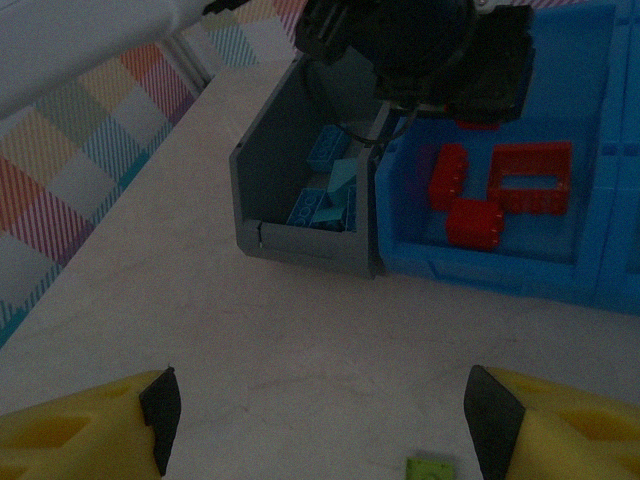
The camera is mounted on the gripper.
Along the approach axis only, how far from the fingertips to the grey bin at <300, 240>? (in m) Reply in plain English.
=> 0.263 m ahead.
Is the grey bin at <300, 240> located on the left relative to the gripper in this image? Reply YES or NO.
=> YES
